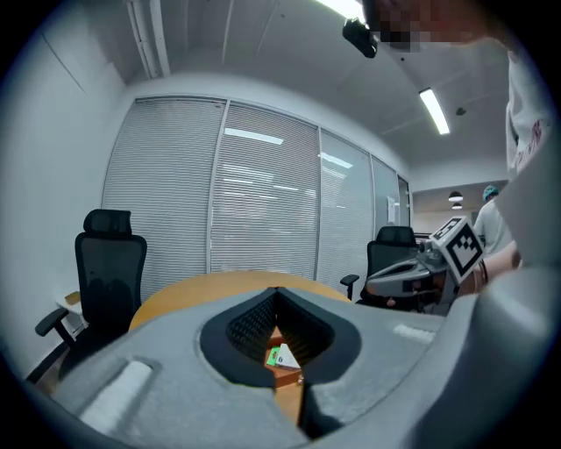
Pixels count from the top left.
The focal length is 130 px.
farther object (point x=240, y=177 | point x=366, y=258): point x=366, y=258
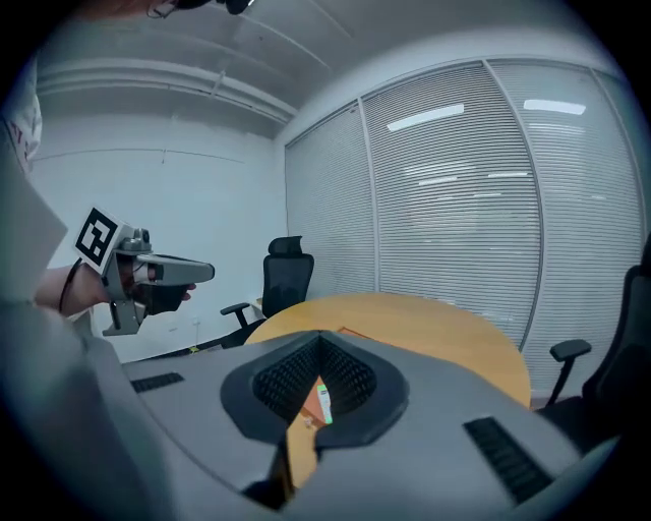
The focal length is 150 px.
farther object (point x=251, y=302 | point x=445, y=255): point x=251, y=302
